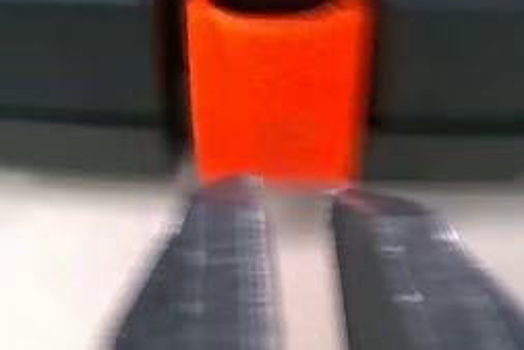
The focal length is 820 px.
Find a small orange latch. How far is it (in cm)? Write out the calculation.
Location: (278, 83)
Opposite edges: (279, 15), (279, 181)
Size in the image = 181 − 15 = 166 px
True size ≈ 2.7 cm
Depth = focal length × true size ÷ size in the image = 820 × 2.7 ÷ 166 = 13.3 cm
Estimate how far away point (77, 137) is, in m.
0.158
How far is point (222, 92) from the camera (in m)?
0.131
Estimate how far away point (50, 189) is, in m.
0.172
